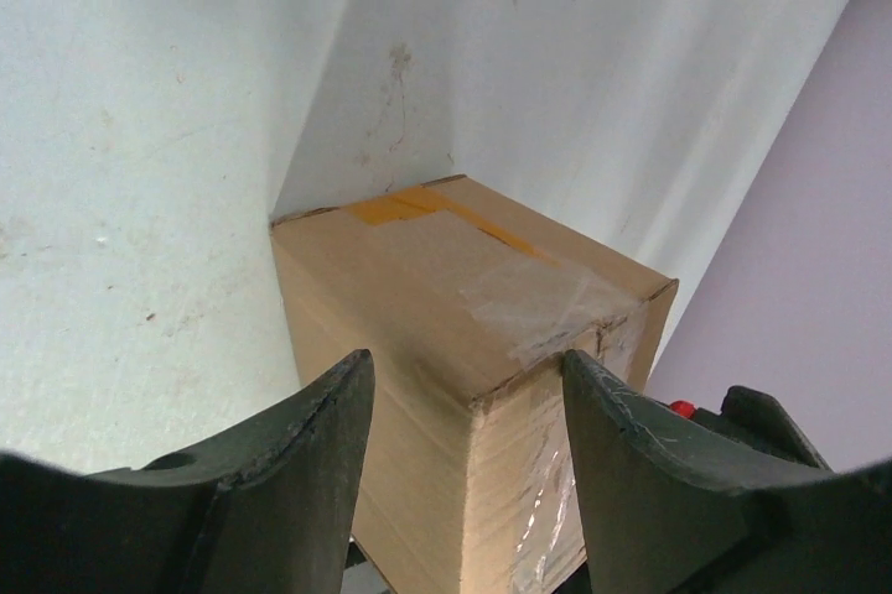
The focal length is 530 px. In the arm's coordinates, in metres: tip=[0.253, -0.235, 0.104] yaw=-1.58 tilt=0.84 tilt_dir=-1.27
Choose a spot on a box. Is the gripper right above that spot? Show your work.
Box: at (434, 277)
Going straight down, the gripper lands at: (386, 308)
Error right in the picture ≈ 0.019 m
Error up in the picture ≈ 0.002 m
Picture right, in the arm's axes = (cos(yaw), sin(yaw)) = (cos(-1.58), sin(-1.58)) = (-0.009, -1.000)
Picture up, in the arm's axes = (-sin(yaw), cos(yaw)) = (1.000, -0.009)
Move = error right * picture right + error up * picture up = 0.019 * (-0.009, -1.000) + 0.002 * (1.000, -0.009) = (0.002, -0.019) m
Goal = tip + move = (0.253, -0.235) + (0.002, -0.019) = (0.255, -0.254) m
Distance to move = sqrt(0.002^2 + (-0.019)^2) = 0.019 m
Lined up (within 0.02 m)? 0.019 < 0.02, so yes
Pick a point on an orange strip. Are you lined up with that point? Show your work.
Orange strip: at (411, 203)
Going straight down, the gripper lands at: (386, 308)
Error right in the picture ≈ 0.053 m
Error up in the picture ≈ -0.002 m
Picture right, in the arm's axes = (cos(yaw), sin(yaw)) = (cos(-1.58), sin(-1.58)) = (-0.009, -1.000)
Picture up, in the arm's axes = (-sin(yaw), cos(yaw)) = (1.000, -0.009)
Move = error right * picture right + error up * picture up = 0.053 * (-0.009, -1.000) + (-0.002) * (1.000, -0.009) = (-0.002, -0.053) m
Goal = tip + move = (0.253, -0.235) + (-0.002, -0.053) = (0.251, -0.288) m
Distance to move = sqrt((-0.002)^2 + (-0.053)^2) = 0.053 m
Lined up (within 0.02 m)? 0.053 >= 0.02, so no
